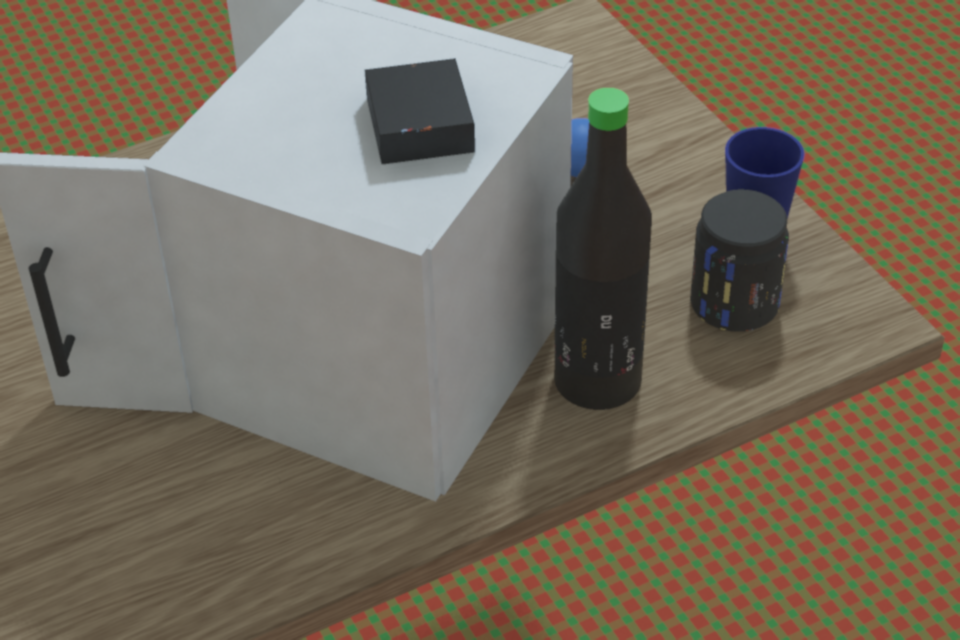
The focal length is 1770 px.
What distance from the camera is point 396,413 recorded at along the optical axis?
54.43 inches

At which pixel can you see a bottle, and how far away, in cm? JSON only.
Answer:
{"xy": [602, 267], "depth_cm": 138.8}

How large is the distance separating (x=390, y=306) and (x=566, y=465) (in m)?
0.249

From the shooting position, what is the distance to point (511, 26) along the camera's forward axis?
1.905 m

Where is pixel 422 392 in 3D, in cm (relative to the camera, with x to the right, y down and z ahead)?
(-4.4, 5.5, 135.0)

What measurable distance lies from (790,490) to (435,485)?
1182mm

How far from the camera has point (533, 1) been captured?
3372 mm

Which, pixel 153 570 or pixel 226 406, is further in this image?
pixel 226 406

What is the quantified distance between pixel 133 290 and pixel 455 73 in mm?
312

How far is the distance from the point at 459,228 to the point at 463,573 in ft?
3.914

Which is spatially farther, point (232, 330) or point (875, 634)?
point (875, 634)

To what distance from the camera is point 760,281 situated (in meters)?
1.520

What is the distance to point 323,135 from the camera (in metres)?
1.346

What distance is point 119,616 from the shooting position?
1361mm

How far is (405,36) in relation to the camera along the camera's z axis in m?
1.435

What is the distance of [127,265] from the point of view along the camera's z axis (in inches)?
54.79

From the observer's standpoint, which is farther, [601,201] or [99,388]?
[99,388]

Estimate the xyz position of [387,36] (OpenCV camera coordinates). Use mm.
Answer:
(-75, -230, 1436)
